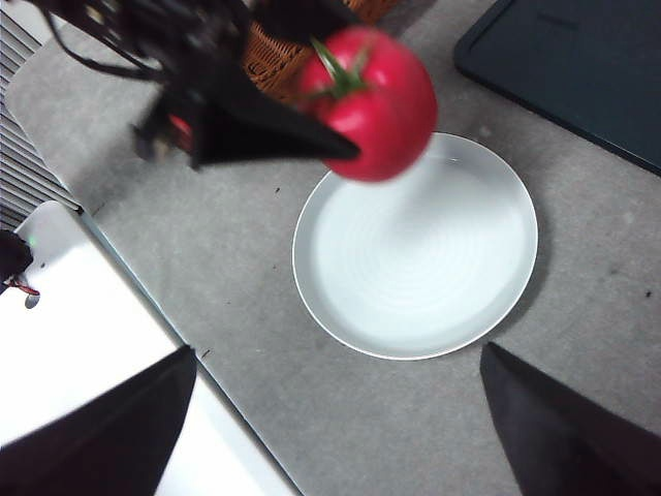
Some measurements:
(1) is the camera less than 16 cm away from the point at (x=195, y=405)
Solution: No.
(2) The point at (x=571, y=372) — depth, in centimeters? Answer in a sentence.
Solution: The estimated depth of the point at (x=571, y=372) from the camera is 30.0 cm.
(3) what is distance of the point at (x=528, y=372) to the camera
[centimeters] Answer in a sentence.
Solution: Relative to the camera, the point at (x=528, y=372) sits at a depth of 10.2 cm.
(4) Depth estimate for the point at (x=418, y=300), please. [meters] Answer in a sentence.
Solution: In this image, the depth of the point at (x=418, y=300) is roughly 0.347 m.
